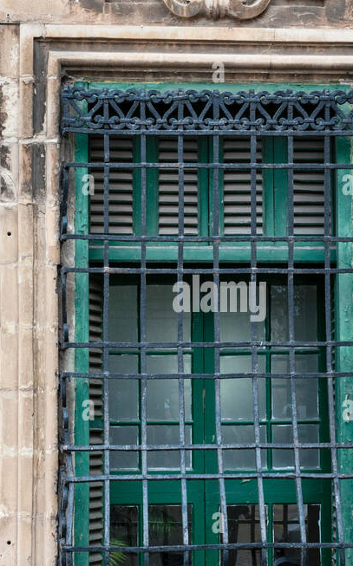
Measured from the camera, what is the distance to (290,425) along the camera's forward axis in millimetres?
6468

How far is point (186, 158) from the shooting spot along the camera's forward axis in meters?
6.62

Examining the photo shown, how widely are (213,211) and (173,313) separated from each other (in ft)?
1.93

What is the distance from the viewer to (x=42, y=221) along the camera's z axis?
6.31 metres

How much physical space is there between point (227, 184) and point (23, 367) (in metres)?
1.38

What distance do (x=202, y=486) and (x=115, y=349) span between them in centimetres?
80

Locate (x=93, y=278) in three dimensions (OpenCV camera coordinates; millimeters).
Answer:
(-413, -21, 6532)

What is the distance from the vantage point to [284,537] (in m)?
6.45

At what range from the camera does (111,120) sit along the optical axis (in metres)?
6.33

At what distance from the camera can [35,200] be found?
6.31 meters

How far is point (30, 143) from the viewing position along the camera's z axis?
20.8 feet

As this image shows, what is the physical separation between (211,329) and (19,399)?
103cm

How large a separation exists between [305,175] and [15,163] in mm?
1448

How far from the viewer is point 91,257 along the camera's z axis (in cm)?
650

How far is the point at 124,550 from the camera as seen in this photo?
6.08 m

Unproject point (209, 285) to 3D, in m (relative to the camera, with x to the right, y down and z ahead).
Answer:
(0.16, 0.01, 6.52)

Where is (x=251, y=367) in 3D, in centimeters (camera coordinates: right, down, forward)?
(38, 43, 661)

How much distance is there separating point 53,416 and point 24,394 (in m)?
0.17
